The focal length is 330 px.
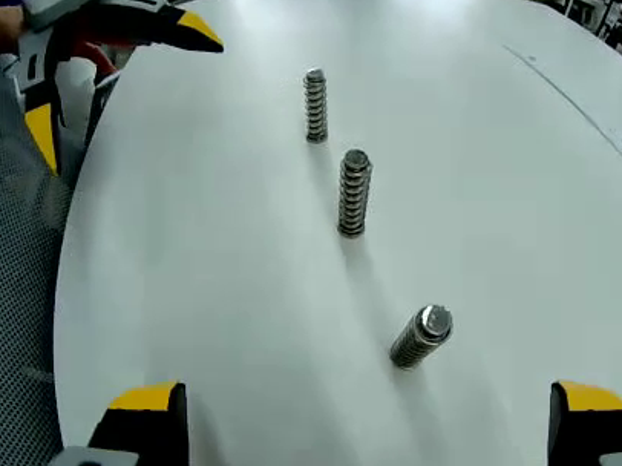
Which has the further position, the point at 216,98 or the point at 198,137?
the point at 216,98

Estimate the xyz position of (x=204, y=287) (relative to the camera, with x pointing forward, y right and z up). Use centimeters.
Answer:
(18.1, -6.3, -3.1)

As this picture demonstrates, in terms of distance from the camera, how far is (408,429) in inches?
5.15

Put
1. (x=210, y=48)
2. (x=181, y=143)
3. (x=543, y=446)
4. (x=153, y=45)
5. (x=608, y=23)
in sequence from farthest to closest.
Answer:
(x=608, y=23) → (x=153, y=45) → (x=181, y=143) → (x=210, y=48) → (x=543, y=446)

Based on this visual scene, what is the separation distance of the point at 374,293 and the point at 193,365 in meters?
0.108

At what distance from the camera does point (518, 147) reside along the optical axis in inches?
9.35

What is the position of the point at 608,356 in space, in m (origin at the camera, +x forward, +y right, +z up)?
(0.130, 0.187, -0.082)

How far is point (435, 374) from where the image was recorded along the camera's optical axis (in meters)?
0.145

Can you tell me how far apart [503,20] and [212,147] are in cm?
62.2

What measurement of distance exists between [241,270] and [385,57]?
11.52 inches

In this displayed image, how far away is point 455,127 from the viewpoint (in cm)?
25.1

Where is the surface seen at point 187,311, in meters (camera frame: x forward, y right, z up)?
(0.173, -0.072, -0.044)

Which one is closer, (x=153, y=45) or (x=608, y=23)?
(x=153, y=45)

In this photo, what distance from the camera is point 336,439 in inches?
5.19

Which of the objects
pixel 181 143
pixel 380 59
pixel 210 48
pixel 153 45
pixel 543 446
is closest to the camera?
pixel 543 446

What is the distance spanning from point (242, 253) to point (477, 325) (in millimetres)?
143

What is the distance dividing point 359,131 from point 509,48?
35.4 centimetres

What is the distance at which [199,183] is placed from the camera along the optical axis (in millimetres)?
228

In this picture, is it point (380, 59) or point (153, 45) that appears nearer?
point (380, 59)

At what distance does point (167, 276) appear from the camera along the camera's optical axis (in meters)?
0.187

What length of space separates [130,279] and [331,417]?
0.147m

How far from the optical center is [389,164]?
22.7cm

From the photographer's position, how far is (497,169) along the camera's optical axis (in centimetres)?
22.2
